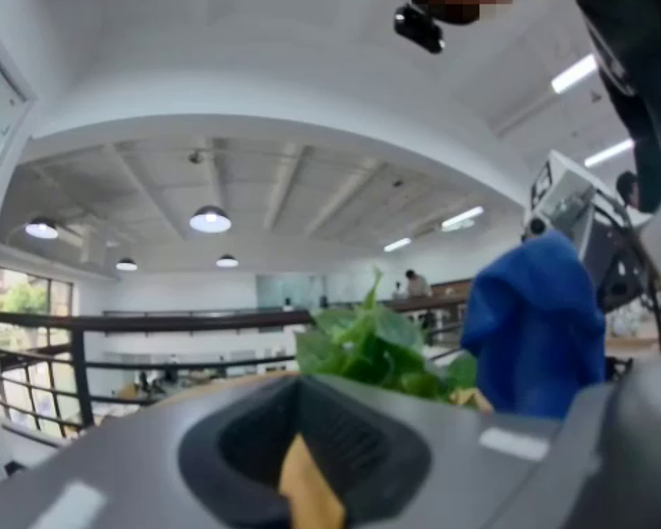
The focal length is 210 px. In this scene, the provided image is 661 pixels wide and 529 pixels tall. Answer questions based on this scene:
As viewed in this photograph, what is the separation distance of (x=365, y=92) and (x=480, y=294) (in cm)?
214.8

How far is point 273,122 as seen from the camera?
1.169 meters

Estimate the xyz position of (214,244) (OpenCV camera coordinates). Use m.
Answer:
(-3.527, -0.645, 5.708)

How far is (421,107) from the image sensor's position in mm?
1913

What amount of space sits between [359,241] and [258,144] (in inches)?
188.84

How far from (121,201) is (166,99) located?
13.402 feet

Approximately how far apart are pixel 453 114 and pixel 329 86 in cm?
184.2

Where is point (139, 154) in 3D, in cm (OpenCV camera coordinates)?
(-310.9, -193.0, 237.8)

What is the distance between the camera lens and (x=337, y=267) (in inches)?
280.81

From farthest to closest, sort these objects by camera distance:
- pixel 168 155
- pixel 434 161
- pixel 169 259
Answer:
1. pixel 169 259
2. pixel 168 155
3. pixel 434 161

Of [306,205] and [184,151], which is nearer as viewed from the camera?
[184,151]

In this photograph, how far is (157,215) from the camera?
3977 millimetres

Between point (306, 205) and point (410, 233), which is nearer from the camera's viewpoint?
point (306, 205)

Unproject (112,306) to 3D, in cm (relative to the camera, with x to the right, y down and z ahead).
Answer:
(-642.1, 124.4, 412.5)

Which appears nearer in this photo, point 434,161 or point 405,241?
point 434,161

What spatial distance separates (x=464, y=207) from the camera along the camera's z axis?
514.3 cm

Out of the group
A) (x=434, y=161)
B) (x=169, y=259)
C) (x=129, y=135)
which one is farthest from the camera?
(x=169, y=259)

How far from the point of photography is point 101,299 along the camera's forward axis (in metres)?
3.980

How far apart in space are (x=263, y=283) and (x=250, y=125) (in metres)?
5.581

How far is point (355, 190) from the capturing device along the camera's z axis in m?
4.462

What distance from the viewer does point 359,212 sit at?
18.775 feet

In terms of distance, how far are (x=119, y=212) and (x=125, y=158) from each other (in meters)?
2.112

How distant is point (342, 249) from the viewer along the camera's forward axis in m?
7.319
